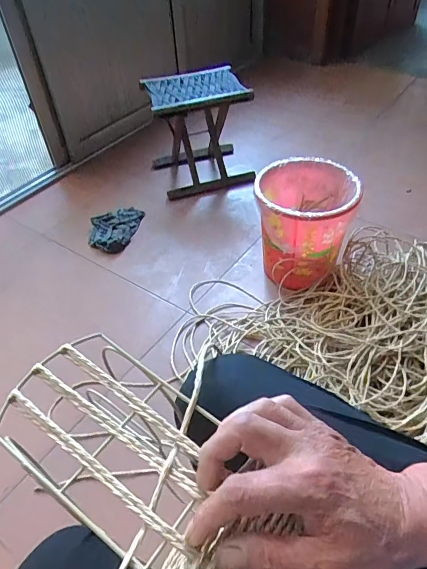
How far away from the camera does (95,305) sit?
1045 mm

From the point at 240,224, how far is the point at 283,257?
31.1cm

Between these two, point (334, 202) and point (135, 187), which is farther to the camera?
point (135, 187)

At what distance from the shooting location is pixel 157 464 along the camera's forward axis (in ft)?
1.03

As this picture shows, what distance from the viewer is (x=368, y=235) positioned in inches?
42.42

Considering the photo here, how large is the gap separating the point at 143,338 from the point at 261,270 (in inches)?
14.73

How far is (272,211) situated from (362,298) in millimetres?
282

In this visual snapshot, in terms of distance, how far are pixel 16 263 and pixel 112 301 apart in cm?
41.3

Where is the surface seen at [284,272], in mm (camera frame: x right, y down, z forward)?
(177, -30, 1067)

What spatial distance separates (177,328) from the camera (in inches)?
41.17

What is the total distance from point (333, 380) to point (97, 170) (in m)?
1.10

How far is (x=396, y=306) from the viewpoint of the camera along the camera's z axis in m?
0.93

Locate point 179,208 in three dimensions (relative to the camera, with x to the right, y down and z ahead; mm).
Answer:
(-109, -245, 1376)

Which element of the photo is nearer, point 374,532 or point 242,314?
point 374,532

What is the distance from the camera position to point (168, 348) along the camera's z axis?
1.00m

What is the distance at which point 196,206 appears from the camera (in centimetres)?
136.4

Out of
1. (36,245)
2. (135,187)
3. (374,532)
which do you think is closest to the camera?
(374,532)

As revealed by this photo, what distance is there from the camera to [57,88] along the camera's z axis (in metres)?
1.36

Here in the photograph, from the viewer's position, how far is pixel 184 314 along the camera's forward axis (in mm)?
1070

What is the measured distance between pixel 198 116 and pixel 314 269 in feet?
1.92

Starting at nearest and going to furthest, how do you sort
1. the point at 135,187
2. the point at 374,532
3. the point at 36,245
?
the point at 374,532, the point at 36,245, the point at 135,187

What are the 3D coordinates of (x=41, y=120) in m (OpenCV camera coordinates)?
(-0.570, -0.541, 1.413)
